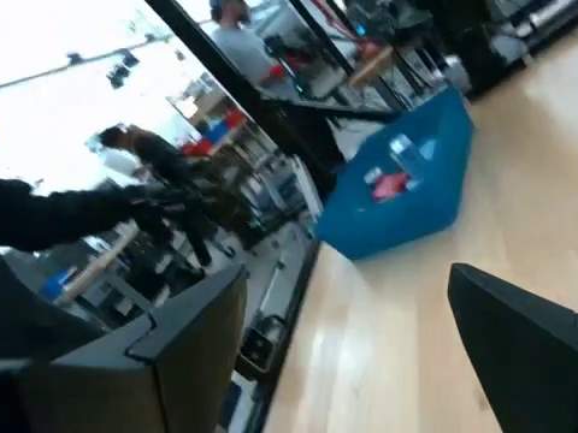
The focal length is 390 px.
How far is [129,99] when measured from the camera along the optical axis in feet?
13.50

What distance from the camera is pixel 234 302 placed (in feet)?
0.31

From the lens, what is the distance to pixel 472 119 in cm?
58.7

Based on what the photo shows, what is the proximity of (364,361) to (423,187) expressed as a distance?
185mm

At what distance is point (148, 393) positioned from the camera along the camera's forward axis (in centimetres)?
5.8

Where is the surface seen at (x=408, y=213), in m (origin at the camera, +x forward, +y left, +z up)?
(0.431, -0.135, 0.004)

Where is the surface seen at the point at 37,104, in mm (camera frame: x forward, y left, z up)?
(3725, 2295, 1035)

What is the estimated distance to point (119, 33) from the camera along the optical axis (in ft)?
12.76

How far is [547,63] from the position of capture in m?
0.54

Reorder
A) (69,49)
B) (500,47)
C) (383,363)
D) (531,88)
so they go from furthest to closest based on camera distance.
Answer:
1. (69,49)
2. (500,47)
3. (531,88)
4. (383,363)

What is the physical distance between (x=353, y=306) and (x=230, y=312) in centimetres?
37.7

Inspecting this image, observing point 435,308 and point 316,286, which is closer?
point 435,308

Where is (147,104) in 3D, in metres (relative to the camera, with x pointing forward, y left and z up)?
(4.184, 1.470, 1.180)

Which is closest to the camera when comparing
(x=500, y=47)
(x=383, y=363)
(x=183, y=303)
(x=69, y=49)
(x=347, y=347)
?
(x=183, y=303)

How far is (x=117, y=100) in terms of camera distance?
13.314 feet

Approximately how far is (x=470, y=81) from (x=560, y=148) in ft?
0.98

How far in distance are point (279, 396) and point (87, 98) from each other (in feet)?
13.88

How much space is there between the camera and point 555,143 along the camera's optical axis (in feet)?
1.28

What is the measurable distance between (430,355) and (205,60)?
0.64m

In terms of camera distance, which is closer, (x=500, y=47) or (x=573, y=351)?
(x=573, y=351)

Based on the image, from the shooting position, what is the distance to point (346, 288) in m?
0.49

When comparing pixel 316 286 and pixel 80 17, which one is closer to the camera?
pixel 316 286

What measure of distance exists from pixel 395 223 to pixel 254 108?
0.42m
